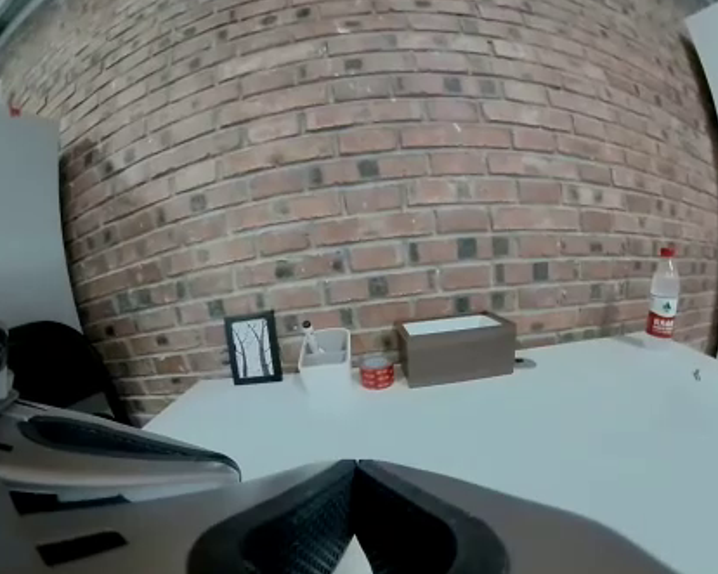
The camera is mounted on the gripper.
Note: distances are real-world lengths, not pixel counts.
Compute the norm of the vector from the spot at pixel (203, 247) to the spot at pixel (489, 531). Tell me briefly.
25 in
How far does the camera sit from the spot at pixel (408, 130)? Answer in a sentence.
It's 20 in away.
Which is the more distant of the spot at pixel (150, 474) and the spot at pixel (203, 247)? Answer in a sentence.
My answer is the spot at pixel (203, 247).
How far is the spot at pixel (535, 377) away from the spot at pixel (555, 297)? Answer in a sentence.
It's about 9 in.
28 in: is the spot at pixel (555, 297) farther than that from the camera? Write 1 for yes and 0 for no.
0
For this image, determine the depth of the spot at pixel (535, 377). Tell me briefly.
Close to 15 in.
